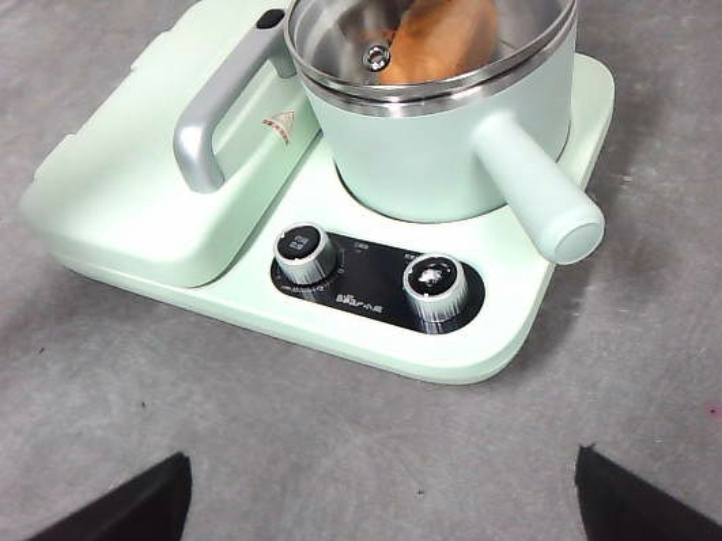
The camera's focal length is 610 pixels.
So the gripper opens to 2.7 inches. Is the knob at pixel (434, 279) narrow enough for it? yes
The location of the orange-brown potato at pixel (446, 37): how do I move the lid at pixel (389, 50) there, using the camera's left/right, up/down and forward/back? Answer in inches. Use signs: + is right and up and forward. 1.2, 0.2, -0.2
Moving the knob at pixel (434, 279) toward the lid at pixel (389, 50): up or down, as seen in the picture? up
